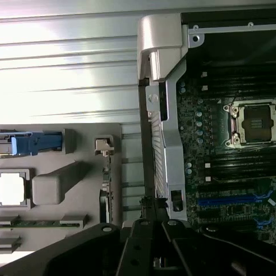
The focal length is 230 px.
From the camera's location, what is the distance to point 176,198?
0.670 feet

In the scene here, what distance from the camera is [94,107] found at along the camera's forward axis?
370 mm

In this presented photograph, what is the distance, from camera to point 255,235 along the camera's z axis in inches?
13.96

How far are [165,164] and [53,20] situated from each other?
312 millimetres

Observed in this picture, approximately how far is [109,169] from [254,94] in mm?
249

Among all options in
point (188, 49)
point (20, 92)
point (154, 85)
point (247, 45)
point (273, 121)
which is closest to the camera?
point (188, 49)

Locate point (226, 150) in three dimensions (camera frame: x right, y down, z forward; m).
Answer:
(0.139, 0.020, 0.351)

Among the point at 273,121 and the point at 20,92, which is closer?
the point at 273,121

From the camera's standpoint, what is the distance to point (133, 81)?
36.7 cm

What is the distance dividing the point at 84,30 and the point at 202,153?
0.888ft

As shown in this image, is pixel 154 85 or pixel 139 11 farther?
pixel 139 11

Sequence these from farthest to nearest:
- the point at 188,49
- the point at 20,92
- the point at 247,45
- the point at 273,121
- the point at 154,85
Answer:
1. the point at 20,92
2. the point at 273,121
3. the point at 247,45
4. the point at 154,85
5. the point at 188,49

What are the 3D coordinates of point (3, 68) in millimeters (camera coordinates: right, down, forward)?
(-220, -114, 370)

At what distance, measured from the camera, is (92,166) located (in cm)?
36.6

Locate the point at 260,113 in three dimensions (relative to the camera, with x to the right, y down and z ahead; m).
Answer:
(0.191, -0.038, 0.348)

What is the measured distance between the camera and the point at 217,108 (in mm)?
349

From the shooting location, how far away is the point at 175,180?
0.203m

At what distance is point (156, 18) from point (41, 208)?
326 mm

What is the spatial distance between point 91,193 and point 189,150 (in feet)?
0.562

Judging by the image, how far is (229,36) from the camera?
0.698 ft

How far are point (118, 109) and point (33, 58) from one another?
16.0 centimetres

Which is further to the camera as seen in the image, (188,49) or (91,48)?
(91,48)

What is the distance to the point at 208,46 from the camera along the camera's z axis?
24.5 centimetres
